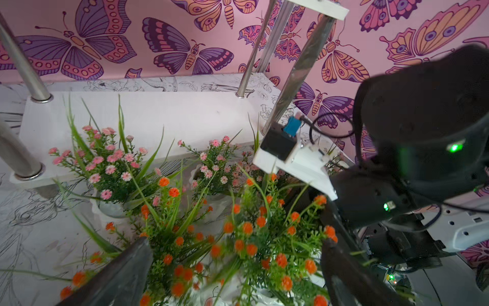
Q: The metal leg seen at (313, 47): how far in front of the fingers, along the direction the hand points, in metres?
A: around 0.304 m
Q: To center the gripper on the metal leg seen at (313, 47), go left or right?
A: right
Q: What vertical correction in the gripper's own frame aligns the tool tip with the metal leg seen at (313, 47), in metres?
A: 0.103 m up
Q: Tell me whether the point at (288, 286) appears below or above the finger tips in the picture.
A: below
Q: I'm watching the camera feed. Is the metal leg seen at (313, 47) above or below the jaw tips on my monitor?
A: above
